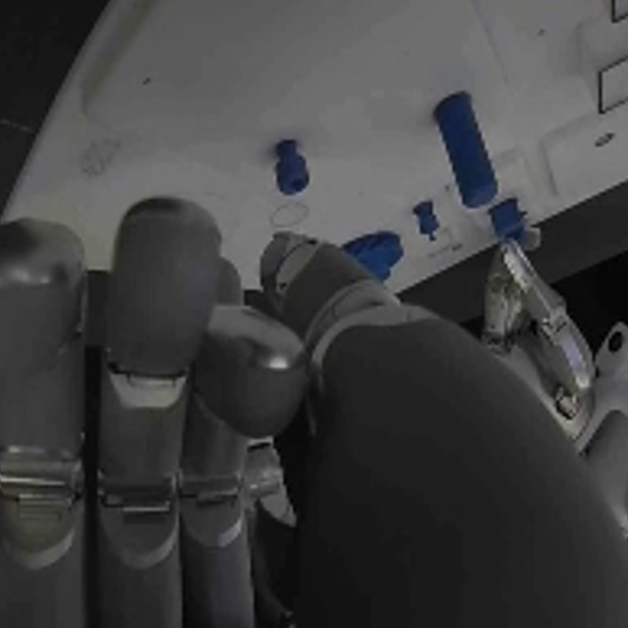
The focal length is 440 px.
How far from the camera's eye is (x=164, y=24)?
0.349ft

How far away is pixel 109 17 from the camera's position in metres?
0.11

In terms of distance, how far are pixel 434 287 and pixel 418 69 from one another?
14.94 inches

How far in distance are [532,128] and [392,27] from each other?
0.14 m

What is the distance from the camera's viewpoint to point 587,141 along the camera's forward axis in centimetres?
24.3

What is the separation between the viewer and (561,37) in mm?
166

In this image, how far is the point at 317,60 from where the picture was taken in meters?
0.14

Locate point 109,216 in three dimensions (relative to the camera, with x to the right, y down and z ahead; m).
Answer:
(-0.098, -0.039, 0.196)

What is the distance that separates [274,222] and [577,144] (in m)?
0.20

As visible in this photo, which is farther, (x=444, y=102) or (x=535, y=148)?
(x=535, y=148)

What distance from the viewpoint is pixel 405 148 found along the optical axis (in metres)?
0.20

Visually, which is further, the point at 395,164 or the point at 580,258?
the point at 580,258

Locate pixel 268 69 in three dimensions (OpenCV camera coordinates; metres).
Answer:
(-0.015, -0.063, 0.134)

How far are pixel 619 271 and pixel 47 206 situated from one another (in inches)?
64.76

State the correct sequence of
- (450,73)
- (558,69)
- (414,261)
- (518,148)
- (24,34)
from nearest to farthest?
(24,34) < (450,73) < (558,69) < (518,148) < (414,261)

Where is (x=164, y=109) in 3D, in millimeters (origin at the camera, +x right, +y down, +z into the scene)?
(-48, -54, 133)

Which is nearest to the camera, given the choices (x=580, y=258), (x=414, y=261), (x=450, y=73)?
(x=450, y=73)

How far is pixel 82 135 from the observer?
0.15 meters

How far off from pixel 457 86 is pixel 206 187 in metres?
0.12

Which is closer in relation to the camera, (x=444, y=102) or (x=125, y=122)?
(x=125, y=122)

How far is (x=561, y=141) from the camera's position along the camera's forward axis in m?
0.24

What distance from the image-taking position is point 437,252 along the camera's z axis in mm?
393

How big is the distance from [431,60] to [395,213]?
0.15m
